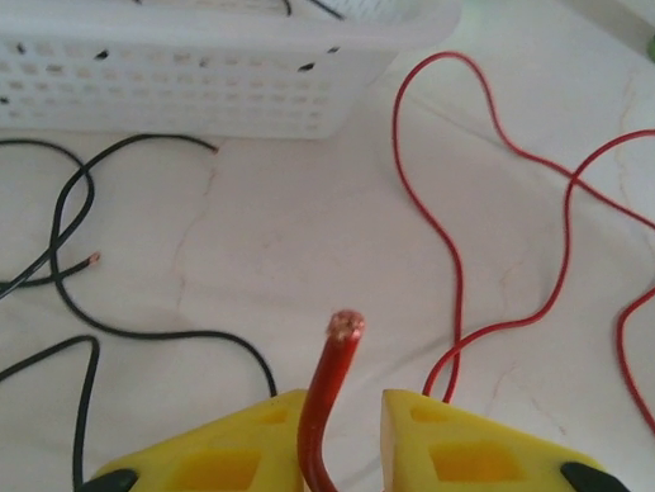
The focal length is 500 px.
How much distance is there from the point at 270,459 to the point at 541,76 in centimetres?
36.5

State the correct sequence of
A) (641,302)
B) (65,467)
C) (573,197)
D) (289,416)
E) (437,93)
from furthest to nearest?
(437,93)
(573,197)
(641,302)
(65,467)
(289,416)

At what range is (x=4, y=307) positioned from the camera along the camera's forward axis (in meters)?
0.218

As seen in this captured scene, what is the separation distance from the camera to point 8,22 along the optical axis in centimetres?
16.3

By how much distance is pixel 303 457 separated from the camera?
0.072m

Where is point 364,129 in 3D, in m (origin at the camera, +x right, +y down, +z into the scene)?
(0.022, -0.071, 0.302)

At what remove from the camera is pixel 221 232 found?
0.252 metres

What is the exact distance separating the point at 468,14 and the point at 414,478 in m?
0.392

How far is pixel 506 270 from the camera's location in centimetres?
26.7

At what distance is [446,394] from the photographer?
0.225 meters

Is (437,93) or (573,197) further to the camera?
(437,93)

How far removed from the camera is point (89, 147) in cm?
26.4

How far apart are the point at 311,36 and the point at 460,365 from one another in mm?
161

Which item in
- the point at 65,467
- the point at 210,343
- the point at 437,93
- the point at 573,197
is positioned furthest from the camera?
the point at 437,93

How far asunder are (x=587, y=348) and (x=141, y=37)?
24.6 centimetres

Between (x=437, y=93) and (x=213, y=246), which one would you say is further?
(x=437, y=93)

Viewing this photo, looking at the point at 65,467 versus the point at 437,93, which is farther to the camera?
the point at 437,93

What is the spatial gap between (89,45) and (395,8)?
141 mm

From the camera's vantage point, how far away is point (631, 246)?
28.9 centimetres

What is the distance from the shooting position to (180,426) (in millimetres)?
206

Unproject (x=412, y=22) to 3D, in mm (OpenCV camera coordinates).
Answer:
(34, -90, 196)

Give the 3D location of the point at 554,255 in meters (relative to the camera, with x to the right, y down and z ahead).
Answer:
(0.128, 0.005, 0.277)

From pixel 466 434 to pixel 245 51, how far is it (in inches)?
6.77
